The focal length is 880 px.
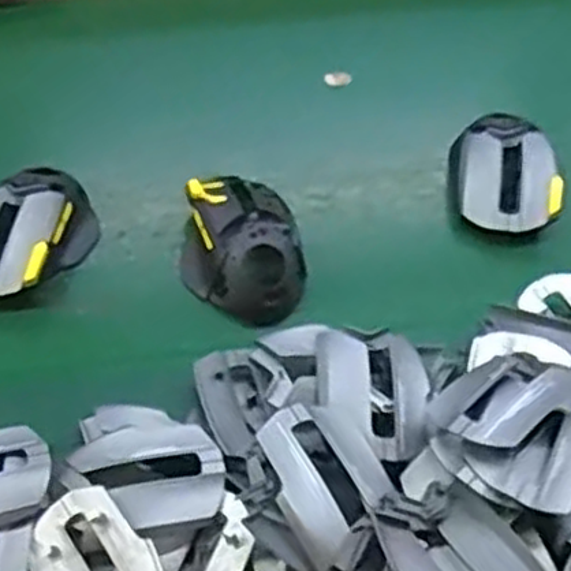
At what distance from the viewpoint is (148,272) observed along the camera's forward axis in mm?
565

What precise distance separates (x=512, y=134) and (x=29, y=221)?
32.6 cm

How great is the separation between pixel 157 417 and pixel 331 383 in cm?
9.5

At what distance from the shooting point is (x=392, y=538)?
0.417m

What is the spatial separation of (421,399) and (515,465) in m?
0.064

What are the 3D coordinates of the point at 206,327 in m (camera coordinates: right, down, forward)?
(-0.048, 0.026, 0.535)

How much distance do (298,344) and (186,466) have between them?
0.324ft

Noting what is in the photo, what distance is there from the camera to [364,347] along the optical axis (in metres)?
0.485

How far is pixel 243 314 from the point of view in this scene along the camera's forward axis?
54.6cm

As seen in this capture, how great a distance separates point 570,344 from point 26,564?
1.048 feet

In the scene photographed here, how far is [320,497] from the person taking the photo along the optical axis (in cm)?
42.8

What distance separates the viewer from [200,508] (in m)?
0.420

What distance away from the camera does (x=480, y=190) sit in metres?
0.598

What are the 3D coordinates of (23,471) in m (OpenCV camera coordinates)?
(-0.131, 0.094, 0.427)

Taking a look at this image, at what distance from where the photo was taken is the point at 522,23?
0.824 m

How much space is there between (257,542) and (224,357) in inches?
4.54

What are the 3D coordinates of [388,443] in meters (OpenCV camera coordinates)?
(0.052, 0.081, 0.462)

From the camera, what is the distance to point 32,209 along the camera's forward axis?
0.542m
